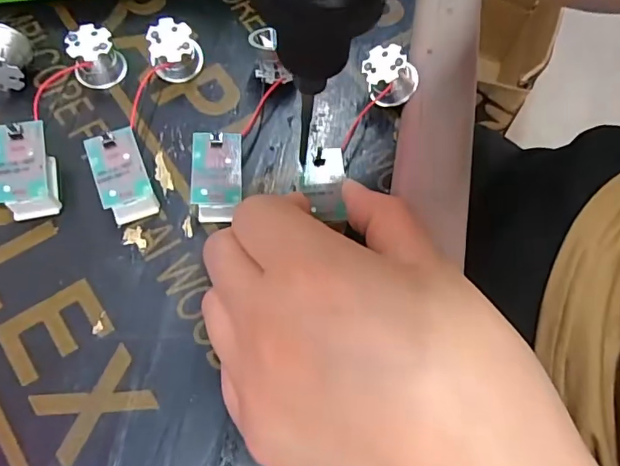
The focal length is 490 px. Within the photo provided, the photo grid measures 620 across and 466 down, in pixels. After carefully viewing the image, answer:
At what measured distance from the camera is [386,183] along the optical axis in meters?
0.218

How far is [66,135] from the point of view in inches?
8.54

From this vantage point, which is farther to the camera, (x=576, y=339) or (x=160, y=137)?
(x=576, y=339)

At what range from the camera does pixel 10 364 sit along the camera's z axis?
178 millimetres

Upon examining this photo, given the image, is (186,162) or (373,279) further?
(186,162)

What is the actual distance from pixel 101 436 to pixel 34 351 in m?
0.041

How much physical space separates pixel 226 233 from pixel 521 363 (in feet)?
0.316

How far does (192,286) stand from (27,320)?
0.061 metres

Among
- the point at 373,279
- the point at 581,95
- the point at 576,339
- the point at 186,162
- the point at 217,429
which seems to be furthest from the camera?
the point at 581,95

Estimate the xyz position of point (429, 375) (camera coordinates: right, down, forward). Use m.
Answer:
(0.030, 0.036, 0.123)

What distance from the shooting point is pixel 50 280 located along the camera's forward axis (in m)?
0.191

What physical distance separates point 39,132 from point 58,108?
1.18 inches

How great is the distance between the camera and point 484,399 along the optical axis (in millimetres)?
124

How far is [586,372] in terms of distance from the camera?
0.242 metres

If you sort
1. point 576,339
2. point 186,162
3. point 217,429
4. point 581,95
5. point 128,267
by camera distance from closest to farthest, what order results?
point 217,429, point 128,267, point 186,162, point 576,339, point 581,95

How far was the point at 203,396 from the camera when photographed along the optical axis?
0.177 metres

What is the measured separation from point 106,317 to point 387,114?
150 mm

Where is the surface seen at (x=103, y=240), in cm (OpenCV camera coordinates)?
(-8.3, 0.3, 20.0)

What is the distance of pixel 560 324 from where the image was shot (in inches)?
9.99

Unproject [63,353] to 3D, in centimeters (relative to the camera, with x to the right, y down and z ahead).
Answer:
(-9.0, 4.4, 18.0)

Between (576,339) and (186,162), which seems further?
(576,339)

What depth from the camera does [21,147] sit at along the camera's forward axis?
194 millimetres

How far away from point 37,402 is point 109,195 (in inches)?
3.09
